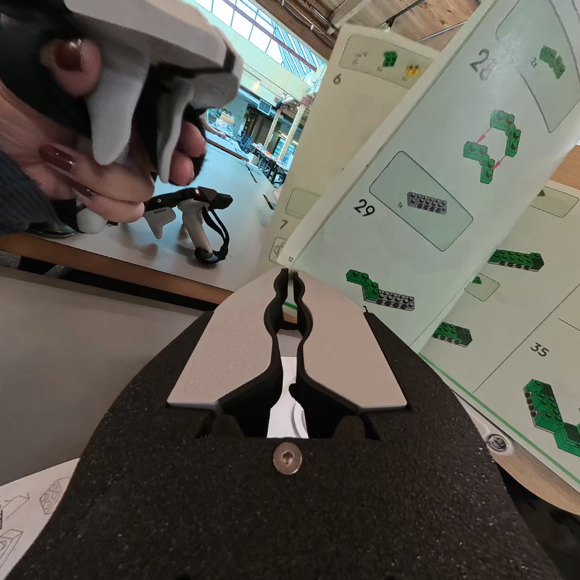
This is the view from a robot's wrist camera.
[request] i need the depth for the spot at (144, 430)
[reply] I'd estimate 2.3 inches.
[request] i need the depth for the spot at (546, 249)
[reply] I'd estimate 7.2 inches.
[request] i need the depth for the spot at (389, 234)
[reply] I'd estimate 5.2 inches.
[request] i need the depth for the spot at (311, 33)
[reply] I'd estimate 180.6 inches.
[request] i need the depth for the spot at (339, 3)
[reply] I'd estimate 161.0 inches.
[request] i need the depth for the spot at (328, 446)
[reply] I'd estimate 2.0 inches.
